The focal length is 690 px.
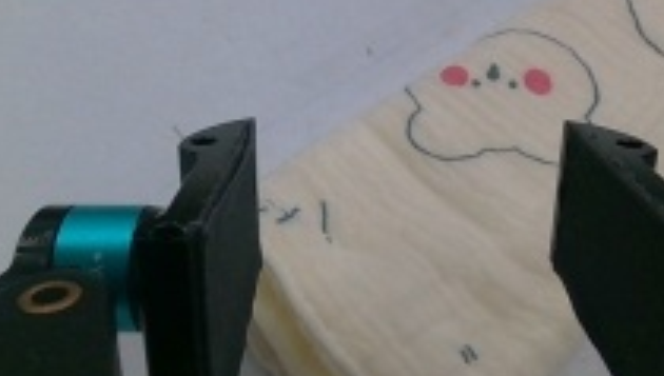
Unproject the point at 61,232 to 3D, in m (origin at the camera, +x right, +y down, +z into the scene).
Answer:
(-0.031, 0.005, 0.080)

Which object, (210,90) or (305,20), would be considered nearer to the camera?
(210,90)

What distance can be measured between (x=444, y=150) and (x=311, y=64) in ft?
0.19

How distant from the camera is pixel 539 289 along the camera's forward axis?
0.474 ft

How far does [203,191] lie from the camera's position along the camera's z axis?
82 mm

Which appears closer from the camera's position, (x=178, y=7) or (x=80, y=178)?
(x=80, y=178)

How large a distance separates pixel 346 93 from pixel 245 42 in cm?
3.5

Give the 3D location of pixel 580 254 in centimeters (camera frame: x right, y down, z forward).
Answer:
(3.4, 0.9, 9.6)

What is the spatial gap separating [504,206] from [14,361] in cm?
11.8

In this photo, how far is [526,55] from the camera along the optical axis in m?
0.19

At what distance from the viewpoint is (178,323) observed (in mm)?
76

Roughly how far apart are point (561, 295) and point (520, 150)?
0.127 feet

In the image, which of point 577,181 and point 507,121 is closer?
point 577,181

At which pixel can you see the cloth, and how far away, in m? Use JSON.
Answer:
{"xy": [463, 238], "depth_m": 0.151}

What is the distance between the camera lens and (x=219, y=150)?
0.307 feet

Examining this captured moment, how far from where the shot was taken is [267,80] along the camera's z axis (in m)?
0.20

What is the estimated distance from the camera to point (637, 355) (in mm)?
81

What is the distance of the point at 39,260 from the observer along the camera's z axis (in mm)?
78
